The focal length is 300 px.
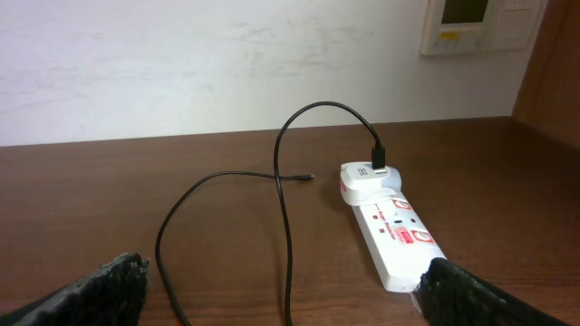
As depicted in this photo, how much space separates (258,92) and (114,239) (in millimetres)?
364

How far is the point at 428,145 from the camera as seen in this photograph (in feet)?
1.79

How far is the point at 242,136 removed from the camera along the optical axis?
60.2 cm

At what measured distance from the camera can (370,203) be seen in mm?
348

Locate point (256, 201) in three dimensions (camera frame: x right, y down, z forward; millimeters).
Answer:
(-42, 54, 410)

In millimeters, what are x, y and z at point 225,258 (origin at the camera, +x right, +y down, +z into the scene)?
(-68, 105, 321)

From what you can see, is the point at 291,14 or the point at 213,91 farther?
the point at 213,91

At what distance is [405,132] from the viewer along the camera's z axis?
0.60 metres

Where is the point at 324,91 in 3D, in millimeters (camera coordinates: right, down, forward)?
(76, -144, 600)

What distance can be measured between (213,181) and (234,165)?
0.06 meters

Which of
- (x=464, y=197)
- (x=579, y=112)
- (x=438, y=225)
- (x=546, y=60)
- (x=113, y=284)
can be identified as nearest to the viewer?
(x=113, y=284)

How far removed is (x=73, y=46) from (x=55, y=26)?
37 millimetres

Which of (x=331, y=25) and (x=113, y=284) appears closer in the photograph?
(x=113, y=284)

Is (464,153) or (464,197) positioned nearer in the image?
(464,197)

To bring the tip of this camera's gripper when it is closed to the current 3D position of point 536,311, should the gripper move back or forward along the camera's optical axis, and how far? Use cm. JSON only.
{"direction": "back", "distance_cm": 3.3}

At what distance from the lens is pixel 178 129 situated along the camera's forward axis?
611 millimetres

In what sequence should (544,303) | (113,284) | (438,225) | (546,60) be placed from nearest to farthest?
(113,284) < (544,303) < (438,225) < (546,60)

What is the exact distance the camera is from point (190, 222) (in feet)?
1.23

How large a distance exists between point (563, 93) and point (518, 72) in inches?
3.80

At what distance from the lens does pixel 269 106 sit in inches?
23.78

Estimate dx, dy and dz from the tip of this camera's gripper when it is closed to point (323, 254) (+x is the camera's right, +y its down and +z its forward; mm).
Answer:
(39, 66, 227)

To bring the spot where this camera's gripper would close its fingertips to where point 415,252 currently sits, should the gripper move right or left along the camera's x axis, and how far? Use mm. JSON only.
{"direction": "right", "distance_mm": 126}

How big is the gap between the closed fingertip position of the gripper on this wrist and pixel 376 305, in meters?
0.21

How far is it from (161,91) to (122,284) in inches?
21.76

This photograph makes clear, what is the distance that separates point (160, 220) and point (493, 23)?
2.218 ft

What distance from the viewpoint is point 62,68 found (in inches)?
20.97

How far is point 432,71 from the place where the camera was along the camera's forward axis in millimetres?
600
